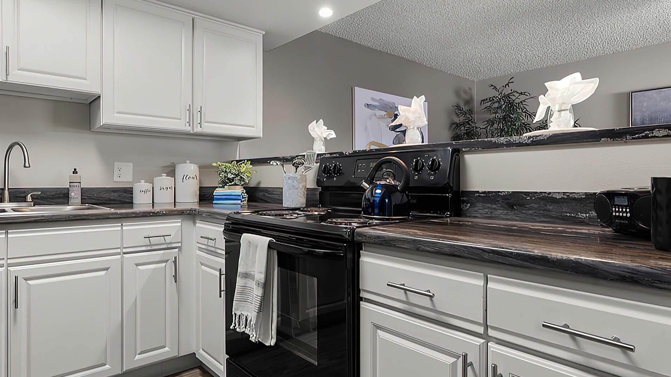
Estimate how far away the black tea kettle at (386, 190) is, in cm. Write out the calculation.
Opposite edges: (386, 156), (386, 219)
Real size ≈ 23.5 cm
Apparent size = 219 − 156 = 63 px
Focal length ≈ 400 px
Distance = focal length × real size / apparent size = 400 × 23.5 / 63 = 149.2 cm
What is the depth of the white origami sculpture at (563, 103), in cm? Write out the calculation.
Opposite edges: (526, 135), (598, 78)
Real size ≈ 32.4 cm
Apparent size = √((598 − 526)² + (135 − 78)²) = 92 px
Distance = focal length × real size / apparent size = 400 × 32.4 / 92 = 140.9 cm
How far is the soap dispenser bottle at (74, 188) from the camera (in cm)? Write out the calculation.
Opposite edges: (74, 168), (74, 205)
Real size ≈ 21.3 cm
Apparent size = 205 − 168 = 37 px
Distance = focal length × real size / apparent size = 400 × 21.3 / 37 = 230.3 cm
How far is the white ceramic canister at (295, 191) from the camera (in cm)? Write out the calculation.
Opposite edges: (293, 173), (293, 209)
Real size ≈ 18.5 cm
Apparent size = 209 − 173 = 36 px
Distance = focal length × real size / apparent size = 400 × 18.5 / 36 = 205.6 cm
